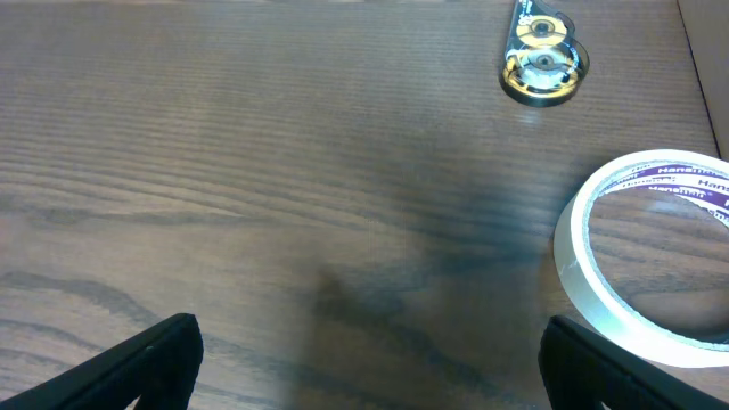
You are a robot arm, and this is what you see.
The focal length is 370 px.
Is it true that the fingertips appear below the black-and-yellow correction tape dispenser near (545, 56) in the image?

Yes.

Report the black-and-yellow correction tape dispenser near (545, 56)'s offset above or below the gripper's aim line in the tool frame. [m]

Up: 0.056 m.

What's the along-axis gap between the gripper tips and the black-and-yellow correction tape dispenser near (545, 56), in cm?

15.9 cm.

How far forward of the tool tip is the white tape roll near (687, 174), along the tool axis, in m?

0.086 m.

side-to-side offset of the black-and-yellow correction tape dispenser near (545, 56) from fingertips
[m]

Right: 0.103 m.

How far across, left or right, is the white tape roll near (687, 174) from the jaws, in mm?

Right: 147 mm.

